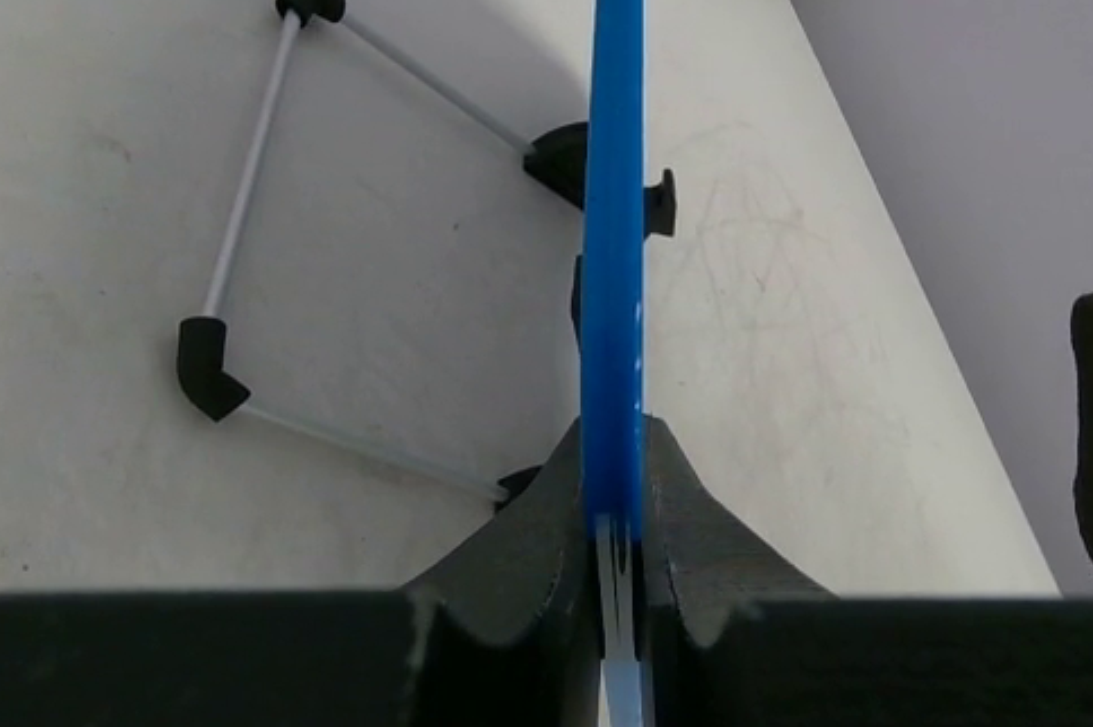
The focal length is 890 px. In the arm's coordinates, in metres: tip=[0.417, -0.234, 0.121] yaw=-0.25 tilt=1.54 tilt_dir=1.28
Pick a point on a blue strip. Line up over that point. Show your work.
Blue strip: pixel (615, 111)
Going straight down, the gripper lands at: (274, 597)
Offset right in the image ≈ -0.046 m, after correcting for the viewing angle (in raw pixels, the point is right of the landing spot)
Offset up in the image ≈ 0.008 m
Image right, in the arm's axes = (cos(yaw), sin(yaw)) = (cos(-0.25), sin(-0.25)) = (0.969, -0.247)
Image up, in the arm's axes = (-sin(yaw), cos(yaw)) = (0.247, 0.969)
Move = offset right · image right + offset up · image up = -0.046 · (0.969, -0.247) + 0.008 · (0.247, 0.969) = (-0.043, 0.019) m
Target = tip + move = (0.417, -0.234) + (-0.043, 0.019) = (0.374, -0.215) m
Length of the move = √((-0.043)² + 0.019²) = 0.047 m
Lined up before moving (within 0.02 m)? 0.047 ≥ 0.02, so no
